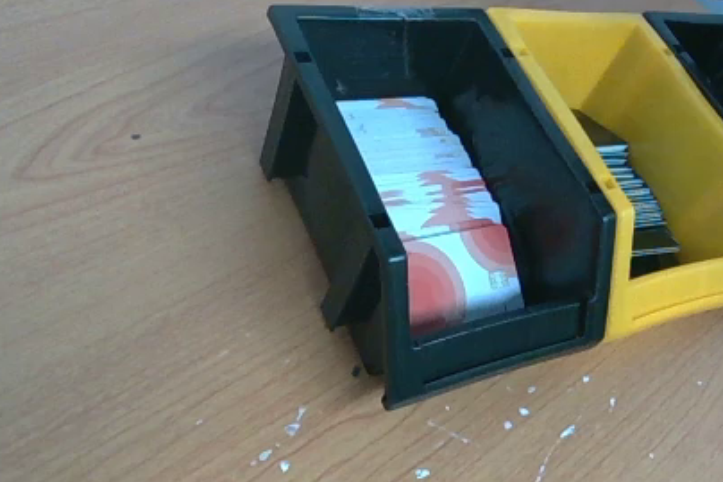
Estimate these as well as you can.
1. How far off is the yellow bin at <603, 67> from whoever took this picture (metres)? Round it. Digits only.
0.44
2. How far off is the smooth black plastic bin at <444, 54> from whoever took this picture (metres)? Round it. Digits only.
0.37
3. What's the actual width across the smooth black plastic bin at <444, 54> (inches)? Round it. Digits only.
5
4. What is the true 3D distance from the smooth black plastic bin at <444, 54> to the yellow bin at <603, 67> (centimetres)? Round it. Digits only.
13
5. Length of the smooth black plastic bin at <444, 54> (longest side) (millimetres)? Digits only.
187
